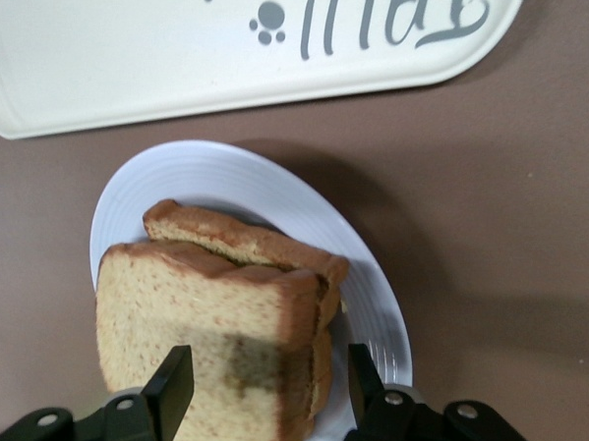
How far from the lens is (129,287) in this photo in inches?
7.78

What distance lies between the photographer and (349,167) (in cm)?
18.9

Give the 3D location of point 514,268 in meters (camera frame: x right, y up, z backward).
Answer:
(0.098, -0.021, -0.168)

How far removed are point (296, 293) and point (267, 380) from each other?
0.042m

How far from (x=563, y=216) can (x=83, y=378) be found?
1.429 ft

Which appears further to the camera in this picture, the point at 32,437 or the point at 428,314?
the point at 428,314

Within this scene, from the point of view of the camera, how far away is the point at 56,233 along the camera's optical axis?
0.329 m

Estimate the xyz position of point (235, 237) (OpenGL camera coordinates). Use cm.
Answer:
(-2.8, -0.8, -18.3)

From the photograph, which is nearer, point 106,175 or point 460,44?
point 460,44

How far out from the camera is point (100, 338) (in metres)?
0.229

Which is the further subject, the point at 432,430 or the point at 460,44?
the point at 460,44

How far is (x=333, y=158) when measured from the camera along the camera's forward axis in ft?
0.627

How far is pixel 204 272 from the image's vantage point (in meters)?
0.170

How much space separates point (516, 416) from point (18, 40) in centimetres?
39.5

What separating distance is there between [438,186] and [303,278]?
0.246ft

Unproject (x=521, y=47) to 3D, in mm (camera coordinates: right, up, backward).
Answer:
(86, 66, -143)

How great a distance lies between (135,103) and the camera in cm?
23.9

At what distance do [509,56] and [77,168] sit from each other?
0.287 metres

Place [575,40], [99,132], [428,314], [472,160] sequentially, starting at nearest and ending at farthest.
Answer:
[575,40] → [472,160] → [428,314] → [99,132]

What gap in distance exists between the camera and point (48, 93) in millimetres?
276

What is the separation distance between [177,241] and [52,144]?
174mm

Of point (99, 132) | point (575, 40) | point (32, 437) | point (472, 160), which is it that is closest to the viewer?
point (32, 437)

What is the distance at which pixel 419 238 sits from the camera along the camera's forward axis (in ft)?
0.603
